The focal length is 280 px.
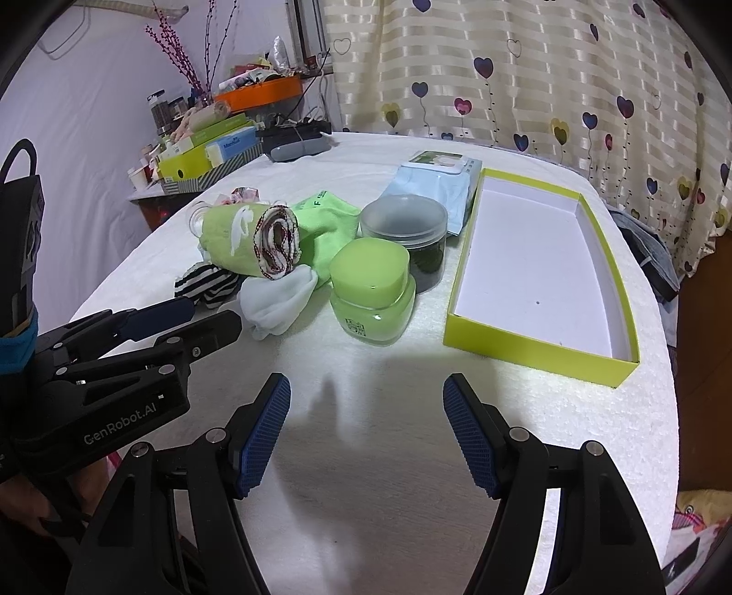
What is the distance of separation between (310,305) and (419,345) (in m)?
0.10

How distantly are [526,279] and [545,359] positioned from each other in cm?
9.4

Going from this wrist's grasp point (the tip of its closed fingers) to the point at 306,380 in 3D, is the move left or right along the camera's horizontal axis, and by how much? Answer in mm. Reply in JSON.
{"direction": "left", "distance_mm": 41}

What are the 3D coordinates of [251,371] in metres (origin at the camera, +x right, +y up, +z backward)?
(-0.085, -0.049, -0.196)

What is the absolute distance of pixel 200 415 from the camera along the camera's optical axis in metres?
0.17

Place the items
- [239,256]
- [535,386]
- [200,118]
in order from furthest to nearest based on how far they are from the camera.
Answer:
[200,118]
[239,256]
[535,386]

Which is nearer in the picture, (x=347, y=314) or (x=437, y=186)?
(x=347, y=314)

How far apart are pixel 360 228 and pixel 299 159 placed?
0.41m

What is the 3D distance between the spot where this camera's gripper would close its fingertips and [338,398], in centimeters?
5.6

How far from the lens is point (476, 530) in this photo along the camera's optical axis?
0.357 ft

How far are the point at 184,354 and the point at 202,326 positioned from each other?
23mm

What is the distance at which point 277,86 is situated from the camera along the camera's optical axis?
65.1 centimetres

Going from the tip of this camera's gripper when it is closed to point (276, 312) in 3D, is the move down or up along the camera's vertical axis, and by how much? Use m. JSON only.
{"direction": "up", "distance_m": 0.033}

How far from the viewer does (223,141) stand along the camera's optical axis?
0.54 m

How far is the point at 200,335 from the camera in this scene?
0.12 metres

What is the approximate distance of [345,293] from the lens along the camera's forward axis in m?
0.17

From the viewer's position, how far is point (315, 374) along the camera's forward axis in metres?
0.19

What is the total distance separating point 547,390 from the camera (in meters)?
0.16

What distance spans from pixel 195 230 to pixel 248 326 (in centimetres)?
18.9

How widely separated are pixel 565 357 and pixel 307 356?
0.596 feet

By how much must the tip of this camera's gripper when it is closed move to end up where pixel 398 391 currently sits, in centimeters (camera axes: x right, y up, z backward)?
(2.1, -1.8, -4.7)

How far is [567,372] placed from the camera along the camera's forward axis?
15.7 centimetres

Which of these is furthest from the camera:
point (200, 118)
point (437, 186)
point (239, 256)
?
point (200, 118)

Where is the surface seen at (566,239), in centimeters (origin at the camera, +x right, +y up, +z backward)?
(24.0, 8.0, -26.5)

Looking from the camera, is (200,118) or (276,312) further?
(200,118)

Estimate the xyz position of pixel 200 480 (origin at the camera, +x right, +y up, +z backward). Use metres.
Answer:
(-0.042, -0.045, -0.053)

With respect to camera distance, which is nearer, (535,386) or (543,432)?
(543,432)
